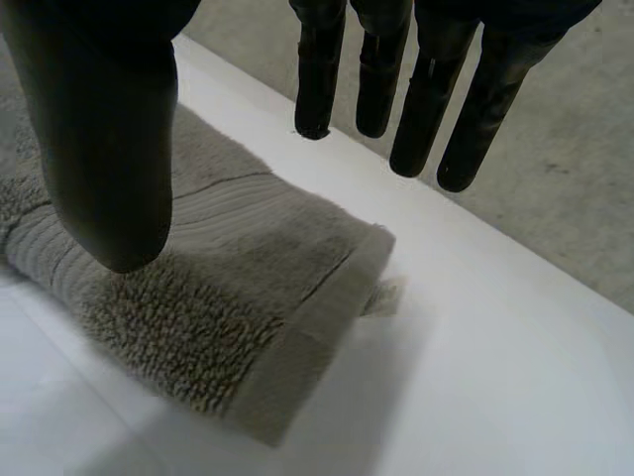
Question: Which is further off, the spot at <194, 64> or the spot at <583, 341>?
Answer: spot at <194, 64>

Question: Check which of the spot at <544, 112> and the spot at <614, 351> is farther from the camera.
Answer: spot at <544, 112>

Question: Compute the depth of the spot at <601, 290> in camera coordinates. Use meters. Just the number.
Answer: 0.513

